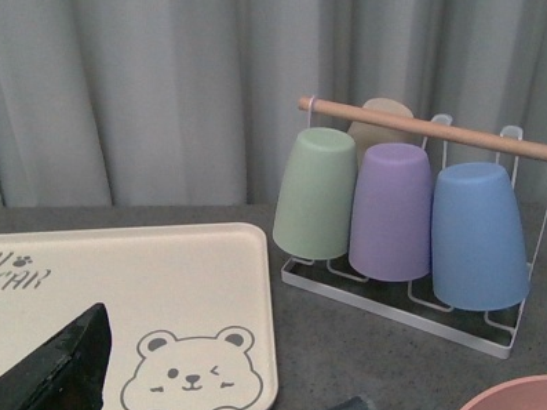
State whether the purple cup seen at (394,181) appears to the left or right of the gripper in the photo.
right
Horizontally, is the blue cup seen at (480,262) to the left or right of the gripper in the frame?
right
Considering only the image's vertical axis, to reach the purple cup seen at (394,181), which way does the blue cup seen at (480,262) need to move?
up
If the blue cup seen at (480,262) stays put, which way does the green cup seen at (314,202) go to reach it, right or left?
right
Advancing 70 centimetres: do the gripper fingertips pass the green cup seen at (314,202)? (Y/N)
Y
